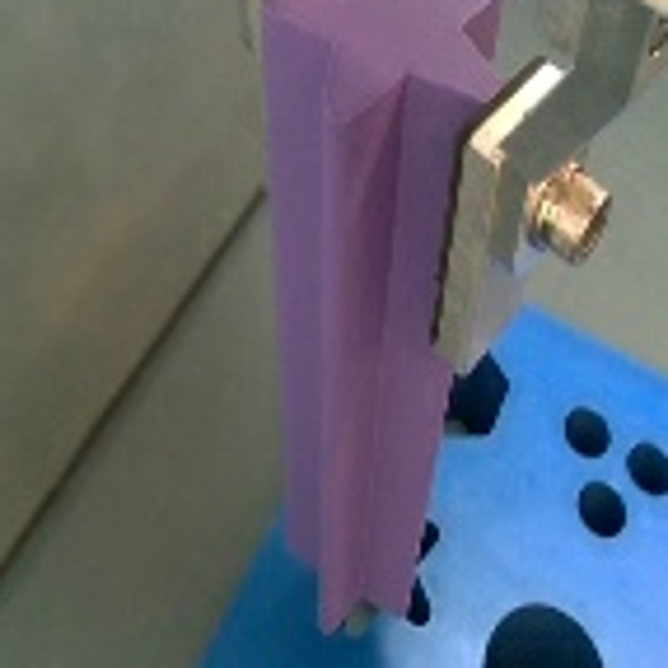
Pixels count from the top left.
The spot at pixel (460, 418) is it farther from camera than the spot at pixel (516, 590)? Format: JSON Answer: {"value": true}
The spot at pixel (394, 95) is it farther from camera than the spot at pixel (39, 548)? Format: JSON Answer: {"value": false}
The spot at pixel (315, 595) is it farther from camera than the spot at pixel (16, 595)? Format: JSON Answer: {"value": false}
